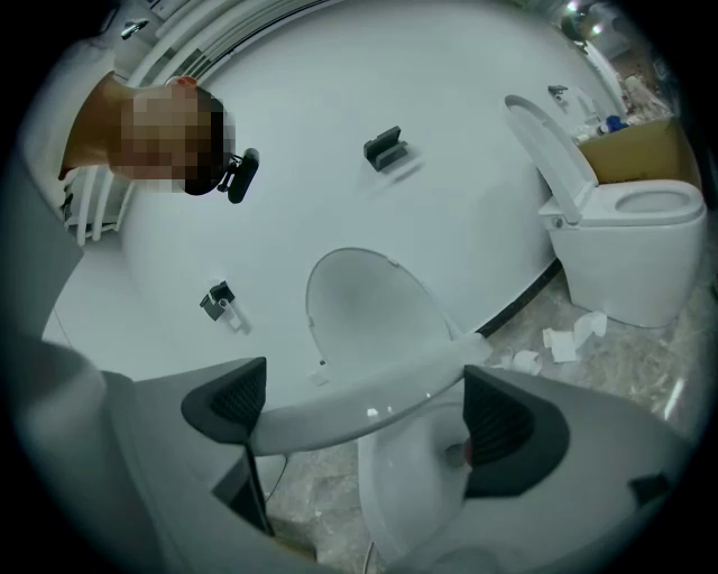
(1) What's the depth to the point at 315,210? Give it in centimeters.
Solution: 68.6 cm.
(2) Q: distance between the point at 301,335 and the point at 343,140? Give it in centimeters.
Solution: 94.9 cm.
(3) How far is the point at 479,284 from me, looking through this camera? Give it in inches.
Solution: 28.3 in.
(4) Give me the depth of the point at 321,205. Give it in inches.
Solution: 26.8 in.
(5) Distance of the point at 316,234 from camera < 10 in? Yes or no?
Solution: No.
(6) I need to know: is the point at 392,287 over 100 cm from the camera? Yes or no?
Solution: No.
